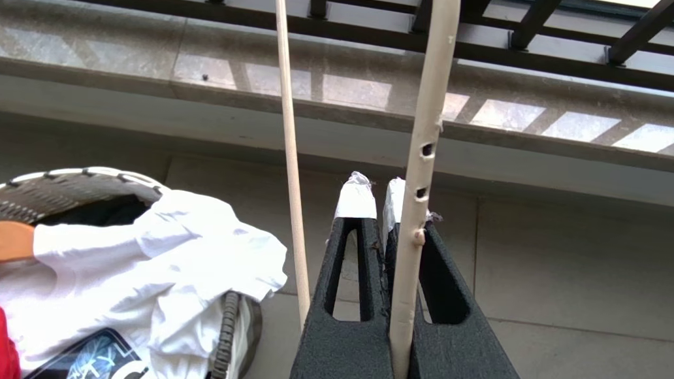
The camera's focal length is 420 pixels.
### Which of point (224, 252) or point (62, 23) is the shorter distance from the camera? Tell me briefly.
Between point (224, 252) and point (62, 23), the lens is nearest to point (224, 252).

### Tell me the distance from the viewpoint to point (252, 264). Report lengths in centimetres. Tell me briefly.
Point (252, 264) has a depth from the camera of 41.0 cm.

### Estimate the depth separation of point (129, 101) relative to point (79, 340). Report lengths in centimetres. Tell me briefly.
Compared with point (79, 340), point (129, 101) is farther from the lens by 22.4 cm.

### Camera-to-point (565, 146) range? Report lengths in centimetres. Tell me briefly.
From where the picture was taken, point (565, 146) is about 55.8 cm away.

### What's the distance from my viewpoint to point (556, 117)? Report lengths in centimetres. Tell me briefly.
Point (556, 117) is at a depth of 55.9 cm.

